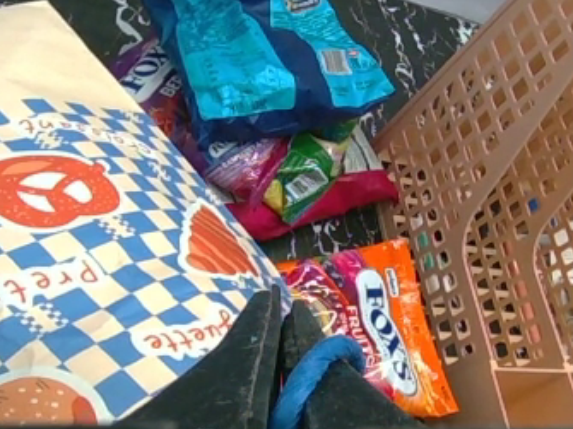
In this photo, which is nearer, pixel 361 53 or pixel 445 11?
pixel 361 53

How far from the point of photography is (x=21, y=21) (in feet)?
1.109

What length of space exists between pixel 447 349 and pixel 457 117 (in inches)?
7.58

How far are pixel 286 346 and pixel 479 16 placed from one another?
36.13 inches

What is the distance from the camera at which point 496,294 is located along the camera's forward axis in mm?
600

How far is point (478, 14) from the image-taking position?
944 mm

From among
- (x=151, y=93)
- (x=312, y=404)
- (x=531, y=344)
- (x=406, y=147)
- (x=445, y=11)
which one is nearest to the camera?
(x=312, y=404)

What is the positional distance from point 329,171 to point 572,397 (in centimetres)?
26.0

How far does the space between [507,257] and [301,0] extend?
0.942ft

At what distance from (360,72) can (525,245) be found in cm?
20.6

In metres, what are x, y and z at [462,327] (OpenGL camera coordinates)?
(0.141, -0.090, -0.533)

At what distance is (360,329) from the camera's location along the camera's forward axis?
0.472 meters

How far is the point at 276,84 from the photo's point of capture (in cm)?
48.3

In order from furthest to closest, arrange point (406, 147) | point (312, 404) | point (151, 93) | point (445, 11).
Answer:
point (445, 11)
point (406, 147)
point (151, 93)
point (312, 404)

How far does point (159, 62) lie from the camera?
52.5 cm

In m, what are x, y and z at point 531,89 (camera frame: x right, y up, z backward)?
(0.179, 0.091, -0.489)

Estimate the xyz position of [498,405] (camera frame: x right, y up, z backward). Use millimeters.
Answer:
(152, -137, -476)

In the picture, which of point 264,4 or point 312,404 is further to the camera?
point 264,4

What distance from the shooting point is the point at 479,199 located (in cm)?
52.5

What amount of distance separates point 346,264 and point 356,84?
0.151m

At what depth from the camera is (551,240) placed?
0.645m

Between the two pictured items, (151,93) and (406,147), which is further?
(406,147)

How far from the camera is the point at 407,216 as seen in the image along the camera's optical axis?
1.993 feet
